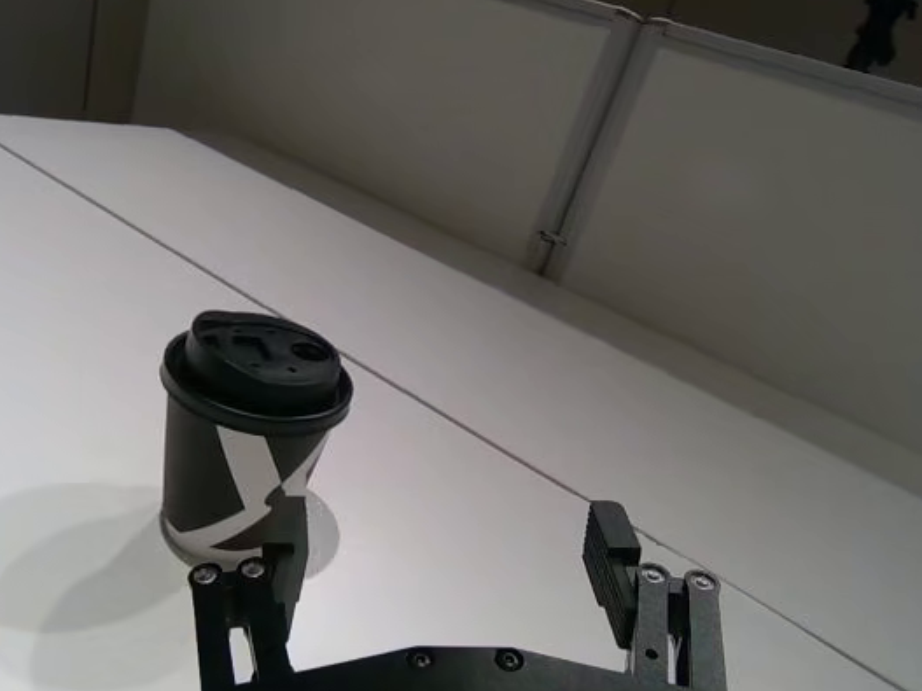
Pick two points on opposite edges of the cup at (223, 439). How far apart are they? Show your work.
Actual size ≈ 6.7 cm
Endpoints: (167, 439), (326, 439)
Size in pixels = 326 - 167 = 159 px
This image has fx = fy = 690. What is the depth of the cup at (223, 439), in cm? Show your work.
Distance from the camera = focal length * actual size / size in pixels = 690 * 6.7 / 159 = 29.1 cm
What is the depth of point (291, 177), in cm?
97.0
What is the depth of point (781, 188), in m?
0.745
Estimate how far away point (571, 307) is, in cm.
81.4
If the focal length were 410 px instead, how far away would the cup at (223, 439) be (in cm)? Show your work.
Distance from the camera = focal length * actual size / size in pixels = 410 * 6.7 / 159 = 17.3 cm
